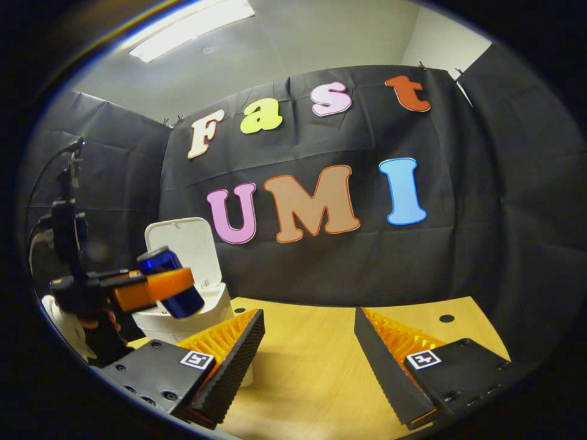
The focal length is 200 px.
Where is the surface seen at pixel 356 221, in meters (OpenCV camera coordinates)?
(0.237, 0.003, 0.737)

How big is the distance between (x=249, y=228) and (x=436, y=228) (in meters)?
0.79

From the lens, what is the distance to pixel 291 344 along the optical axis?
50.3cm

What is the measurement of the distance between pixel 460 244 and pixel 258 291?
3.065ft

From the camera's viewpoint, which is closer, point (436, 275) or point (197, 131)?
point (436, 275)

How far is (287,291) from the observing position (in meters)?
0.85

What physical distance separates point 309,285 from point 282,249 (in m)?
0.21

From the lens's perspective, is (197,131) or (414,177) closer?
(414,177)

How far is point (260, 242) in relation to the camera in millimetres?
893

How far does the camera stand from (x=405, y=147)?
2.163ft

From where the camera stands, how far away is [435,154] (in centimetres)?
61.2

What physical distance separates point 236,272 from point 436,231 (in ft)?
3.04

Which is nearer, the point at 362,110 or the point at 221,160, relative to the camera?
the point at 362,110

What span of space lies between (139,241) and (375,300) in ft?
4.26

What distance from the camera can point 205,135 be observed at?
95.5cm

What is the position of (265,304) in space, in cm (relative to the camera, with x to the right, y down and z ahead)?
(-13.7, 43.5, 84.3)

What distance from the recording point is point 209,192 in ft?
3.14

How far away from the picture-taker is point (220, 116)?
0.93m

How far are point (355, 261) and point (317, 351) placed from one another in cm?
41.7

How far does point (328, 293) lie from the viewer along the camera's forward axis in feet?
2.57

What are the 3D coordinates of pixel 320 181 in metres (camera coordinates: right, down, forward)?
(0.106, -0.174, 0.781)
